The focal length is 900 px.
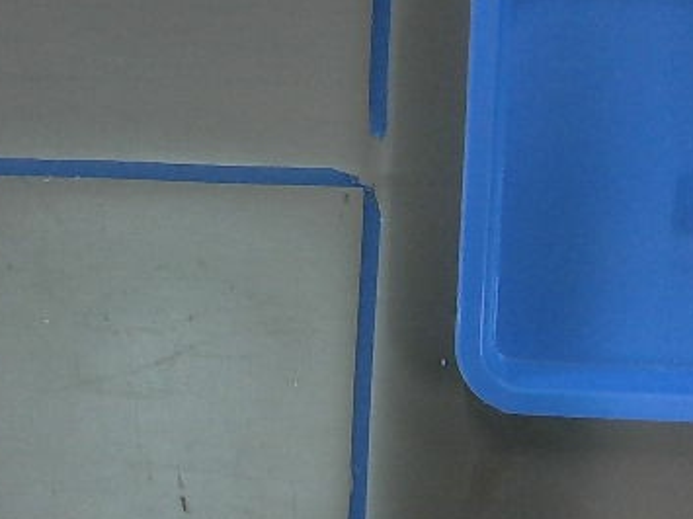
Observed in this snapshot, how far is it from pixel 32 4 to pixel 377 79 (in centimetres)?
20.1

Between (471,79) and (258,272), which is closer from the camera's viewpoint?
(471,79)

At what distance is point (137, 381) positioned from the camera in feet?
1.718

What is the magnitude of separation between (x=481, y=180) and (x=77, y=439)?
27.8cm

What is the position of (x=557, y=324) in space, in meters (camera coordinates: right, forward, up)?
(0.118, 0.515, -0.037)

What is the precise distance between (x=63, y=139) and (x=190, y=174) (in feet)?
0.251

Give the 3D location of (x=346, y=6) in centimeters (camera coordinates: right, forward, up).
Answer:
(0.0, 50.8, 14.0)

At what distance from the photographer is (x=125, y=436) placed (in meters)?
0.526

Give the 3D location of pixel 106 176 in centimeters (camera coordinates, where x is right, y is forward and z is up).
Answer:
(-13.9, 51.6, 4.8)

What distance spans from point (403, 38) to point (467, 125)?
0.069 m

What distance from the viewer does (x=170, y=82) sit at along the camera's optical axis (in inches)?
20.16

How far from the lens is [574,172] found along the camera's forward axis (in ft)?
1.671

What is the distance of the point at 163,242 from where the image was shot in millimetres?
518

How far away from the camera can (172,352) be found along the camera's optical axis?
0.522 meters

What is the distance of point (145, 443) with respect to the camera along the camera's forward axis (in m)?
0.526

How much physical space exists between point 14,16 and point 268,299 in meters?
0.217

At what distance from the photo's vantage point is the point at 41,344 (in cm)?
52.3

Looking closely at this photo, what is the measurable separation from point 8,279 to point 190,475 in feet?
0.516

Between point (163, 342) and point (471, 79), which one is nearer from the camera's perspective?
point (471, 79)

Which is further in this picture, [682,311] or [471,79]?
[682,311]

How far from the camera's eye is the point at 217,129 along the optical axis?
0.513m
